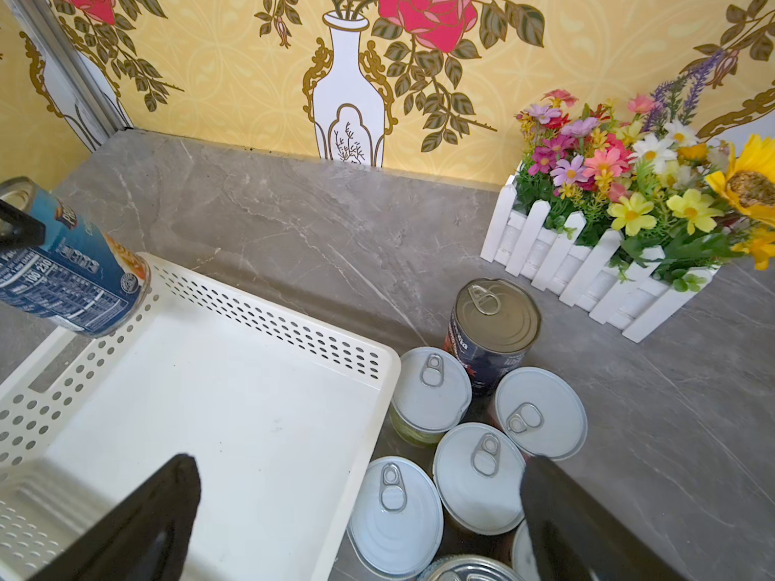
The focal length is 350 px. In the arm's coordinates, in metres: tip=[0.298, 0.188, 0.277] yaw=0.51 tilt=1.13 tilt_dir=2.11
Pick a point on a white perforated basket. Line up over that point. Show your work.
White perforated basket: pixel (225, 379)
Spot straight below the gripper: (370, 533)
Gap right in the image ≈ -0.164 m
Gap up in the image ≈ 0.139 m
Image right, in the arm's axes = (cos(yaw), sin(yaw)) = (cos(0.51), sin(0.51)) = (0.873, 0.488)
Image up, in the arm's axes = (-sin(yaw), cos(yaw)) = (-0.488, 0.873)
Move = gap right × image right + gap up × image up = -0.164 × (0.873, 0.488) + 0.139 × (-0.488, 0.873) = (-0.211, 0.041) m
New position = tip + move = (0.298, 0.188) + (-0.211, 0.041) = (0.087, 0.229) m
Length of the move = √((-0.211)² + 0.041²) = 0.215 m
Already lined up (within 0.02 m)? 0.215 ≥ 0.02, so no
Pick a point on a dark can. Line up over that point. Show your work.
Dark can: pixel (75, 281)
Spot straight below the gripper: (370, 533)
Gap right in the image ≈ -0.226 m
Gap up in the image ≈ 0.143 m
Image right, in the arm's axes = (cos(yaw), sin(yaw)) = (cos(0.51), sin(0.51)) = (0.873, 0.488)
Image up, in the arm's axes = (-sin(yaw), cos(yaw)) = (-0.488, 0.873)
Move = gap right × image right + gap up × image up = -0.226 × (0.873, 0.488) + 0.143 × (-0.488, 0.873) = (-0.267, 0.015) m
New position = tip + move = (0.298, 0.188) + (-0.267, 0.015) = (0.031, 0.203) m
Length of the move = √((-0.267)² + 0.015²) = 0.267 m
Already lined up (within 0.02 m)? 0.267 ≥ 0.02, so no
